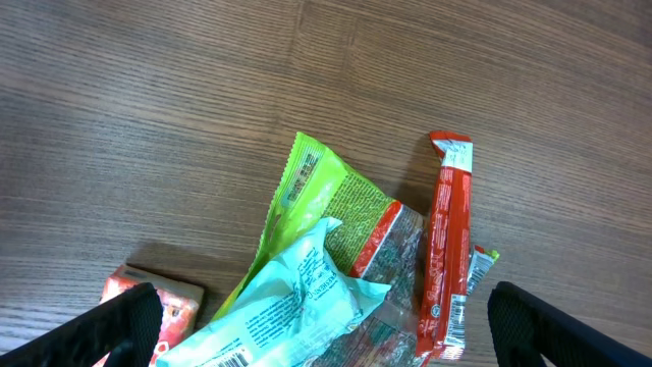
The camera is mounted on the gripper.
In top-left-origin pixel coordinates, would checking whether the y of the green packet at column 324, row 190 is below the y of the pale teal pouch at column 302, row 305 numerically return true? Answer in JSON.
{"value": "yes"}
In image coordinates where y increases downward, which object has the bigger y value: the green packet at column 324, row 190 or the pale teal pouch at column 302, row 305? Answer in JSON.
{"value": "the pale teal pouch"}
